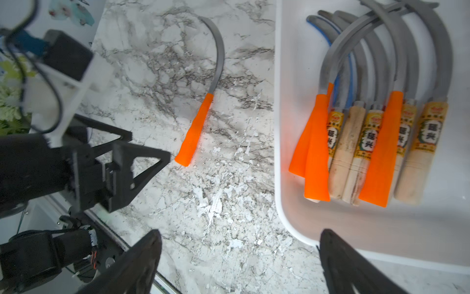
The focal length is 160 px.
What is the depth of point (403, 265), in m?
0.23
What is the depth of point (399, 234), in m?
0.22
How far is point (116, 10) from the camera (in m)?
0.44
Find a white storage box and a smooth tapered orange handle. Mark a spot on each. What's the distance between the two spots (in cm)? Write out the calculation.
White storage box: at (420, 236), depth ≈ 20.7 cm
Smooth tapered orange handle: at (183, 158), depth ≈ 32.5 cm
Gap across the image ≈ 34.5 cm
Depth gap = 32.5 - 20.7 = 11.8 cm
Straight-line distance = sqrt(gap across the image^2 + depth gap^2) = sqrt(34.5^2 + 11.8^2) = 36.5 cm
